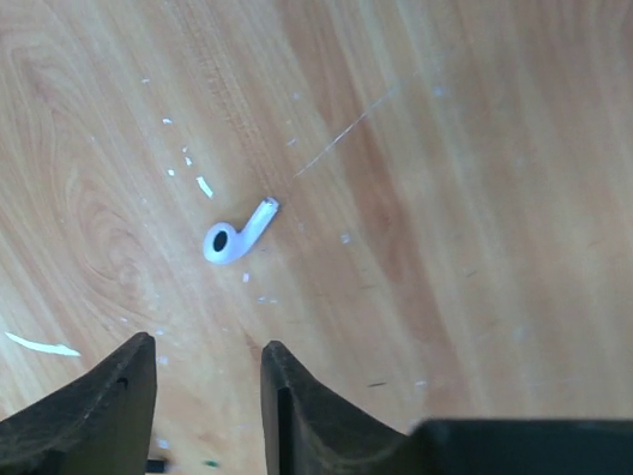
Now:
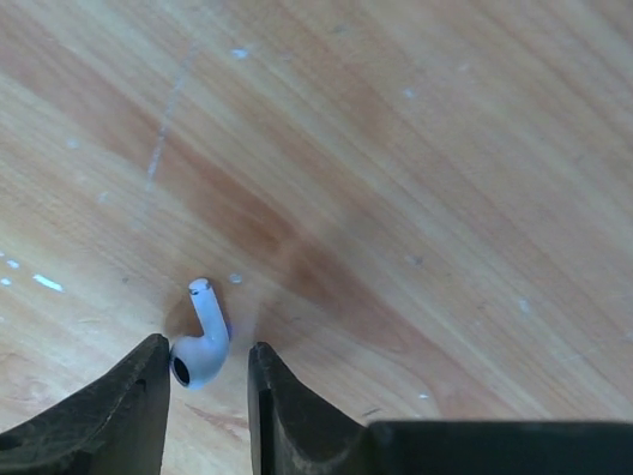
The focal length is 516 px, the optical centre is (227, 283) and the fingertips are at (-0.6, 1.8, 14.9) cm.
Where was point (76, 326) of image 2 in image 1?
[201, 231]
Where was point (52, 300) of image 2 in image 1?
[197, 201]
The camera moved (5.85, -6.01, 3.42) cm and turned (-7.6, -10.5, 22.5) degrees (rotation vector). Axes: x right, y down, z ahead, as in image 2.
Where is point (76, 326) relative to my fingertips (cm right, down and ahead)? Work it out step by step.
In image 1: (201, 231)
Lens distortion: small
With the camera's turn undone = (201, 231) rotated by (7.6, 10.5, -22.5) degrees = (262, 158)
Parallax in x = 262 - 76 = 186 px
Pixels from centre = 262 - 227 = 35 px
Depth = (focal length × move right - pixels from centre × move ahead) / parallax = (516 × 5.85 - 35 × 3.42) / 186 = (3018.6 - 119.7) / 186 = 2898.9 / 186 = 15.6 cm
Right of the camera = (x - centre x) × depth / focal length = (76 - 227) × 15.6 / 516 = -4.6 cm
Down from the camera = (y - centre y) × depth / focal length = (326 - 283) × 15.6 / 516 = 1.3 cm
Offset = (right, down, depth) - fingertips = (-4.6, 1.3, 15.6) - (-0.6, 1.8, 14.9) = (-4.0, -0.5, 0.7) cm
Between the fingers? maybe
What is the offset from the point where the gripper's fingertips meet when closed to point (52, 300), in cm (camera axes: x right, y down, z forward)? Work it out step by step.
In image 1: (197, 201)
Lens distortion: small
With the camera's turn undone = (197, 201) rotated by (7.6, 10.5, -22.5) degrees = (246, 130)
Parallax in x = 246 - 52 = 194 px
Pixels from centre = 246 - 227 = 19 px
Depth = (focal length × move right - pixels from centre × move ahead) / parallax = (516 × 5.85 - 19 × 3.42) / 194 = (3018.6 - 64.98) / 194 = 2953.62 / 194 = 15.2 cm
Right of the camera = (x - centre x) × depth / focal length = (52 - 227) × 15.2 / 516 = -5.2 cm
Down from the camera = (y - centre y) × depth / focal length = (300 - 283) × 15.2 / 516 = 0.5 cm
Offset = (right, down, depth) - fingertips = (-5.2, 0.5, 15.2) - (-0.6, 1.8, 14.9) = (-4.6, -1.3, 0.3) cm
Between the fingers? maybe
